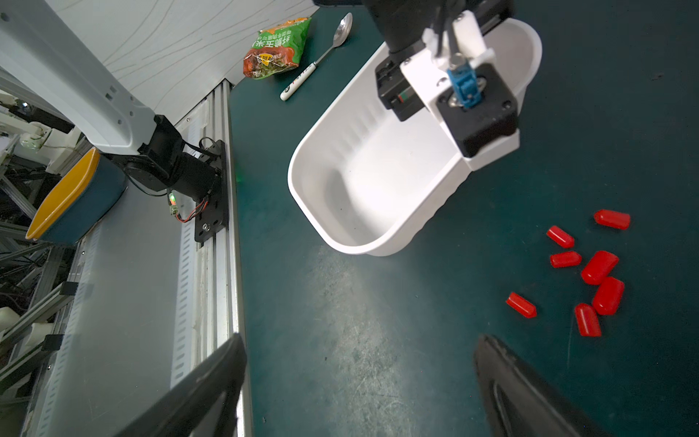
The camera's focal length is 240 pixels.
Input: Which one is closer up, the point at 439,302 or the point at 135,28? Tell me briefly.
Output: I'd say the point at 439,302.
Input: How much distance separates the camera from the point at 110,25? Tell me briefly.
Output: The camera is 19.2 inches from the point at 110,25.
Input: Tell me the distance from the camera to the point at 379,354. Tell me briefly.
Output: I'd say 9.2 inches.
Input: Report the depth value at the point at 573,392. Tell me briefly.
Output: Approximately 6.7 inches.
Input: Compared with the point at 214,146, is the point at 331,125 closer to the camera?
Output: yes
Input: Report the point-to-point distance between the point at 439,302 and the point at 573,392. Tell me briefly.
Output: roughly 4.0 inches
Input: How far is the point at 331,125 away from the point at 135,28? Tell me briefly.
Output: It's about 21.0 inches.
